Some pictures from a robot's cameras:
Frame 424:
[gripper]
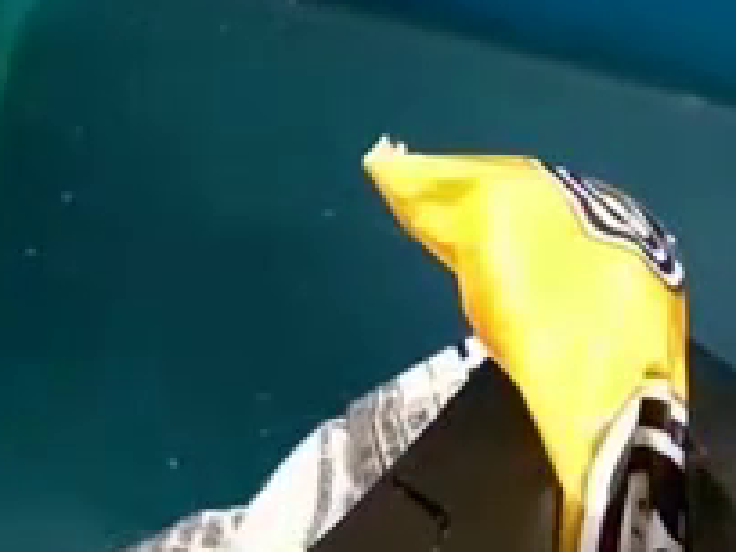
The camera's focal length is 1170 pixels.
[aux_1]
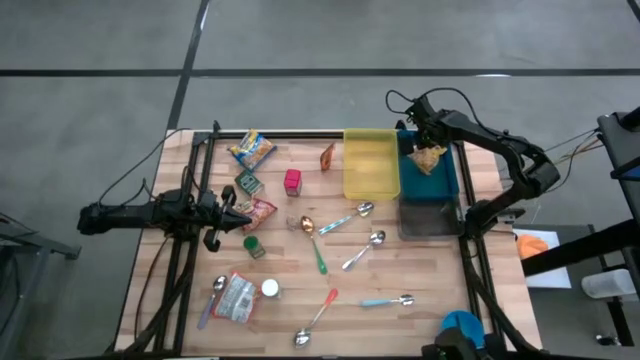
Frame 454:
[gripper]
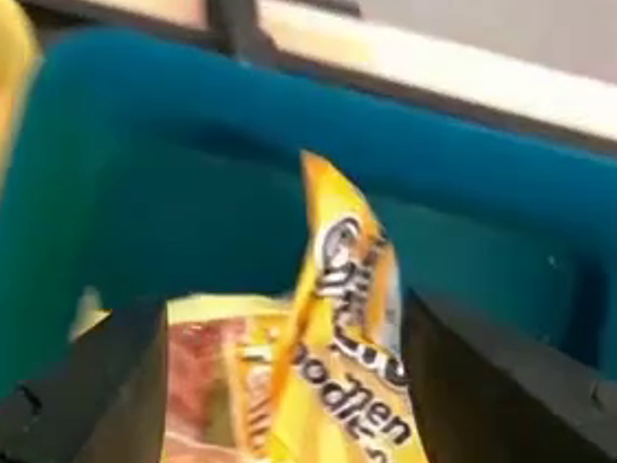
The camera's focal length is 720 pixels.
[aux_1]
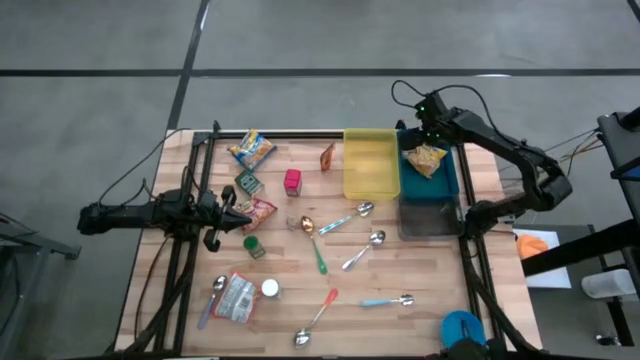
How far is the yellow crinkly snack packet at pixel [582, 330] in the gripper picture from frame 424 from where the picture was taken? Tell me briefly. It's about 8.7 cm away.
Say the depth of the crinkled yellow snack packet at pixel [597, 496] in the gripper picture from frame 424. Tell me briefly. 8.1 cm.
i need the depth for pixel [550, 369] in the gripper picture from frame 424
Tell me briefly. 8.5 cm, roughly.
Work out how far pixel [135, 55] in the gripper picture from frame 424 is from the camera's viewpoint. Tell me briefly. Approximately 18.7 cm.
